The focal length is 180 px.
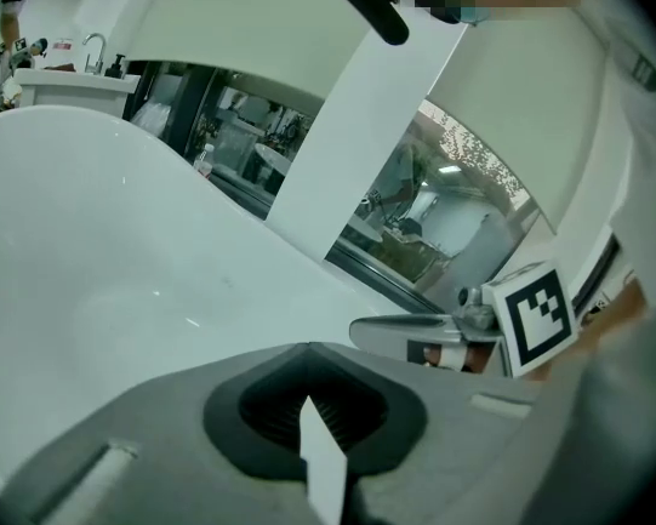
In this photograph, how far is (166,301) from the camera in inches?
19.34

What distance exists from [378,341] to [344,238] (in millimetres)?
781

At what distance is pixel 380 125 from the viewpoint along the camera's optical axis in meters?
0.38

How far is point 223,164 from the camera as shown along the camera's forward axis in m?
0.89

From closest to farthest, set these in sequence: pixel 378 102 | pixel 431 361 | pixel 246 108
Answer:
pixel 431 361 → pixel 378 102 → pixel 246 108

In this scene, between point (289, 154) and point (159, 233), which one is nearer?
point (159, 233)

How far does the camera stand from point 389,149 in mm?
405

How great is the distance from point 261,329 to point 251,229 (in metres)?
0.32

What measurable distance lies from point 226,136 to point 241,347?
1098 mm

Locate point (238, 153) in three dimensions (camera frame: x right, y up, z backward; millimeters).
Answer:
(-503, 628, -870)

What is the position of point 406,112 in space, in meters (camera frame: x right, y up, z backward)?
(0.205, 0.370, -0.362)

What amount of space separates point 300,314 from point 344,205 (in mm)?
335

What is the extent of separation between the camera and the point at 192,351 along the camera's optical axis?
0.46m

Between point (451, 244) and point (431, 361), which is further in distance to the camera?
point (451, 244)

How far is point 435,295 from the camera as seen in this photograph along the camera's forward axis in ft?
3.22

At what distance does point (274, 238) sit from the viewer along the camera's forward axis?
0.45 metres

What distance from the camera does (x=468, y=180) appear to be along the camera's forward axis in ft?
2.41

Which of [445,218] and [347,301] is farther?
[445,218]

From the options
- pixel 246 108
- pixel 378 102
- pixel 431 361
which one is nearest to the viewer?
pixel 431 361

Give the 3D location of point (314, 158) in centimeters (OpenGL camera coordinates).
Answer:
(-3.0, 26.9, -42.9)

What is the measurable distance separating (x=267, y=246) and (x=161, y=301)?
1.494ft

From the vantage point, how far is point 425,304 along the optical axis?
2.922 feet

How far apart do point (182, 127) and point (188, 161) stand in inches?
7.35
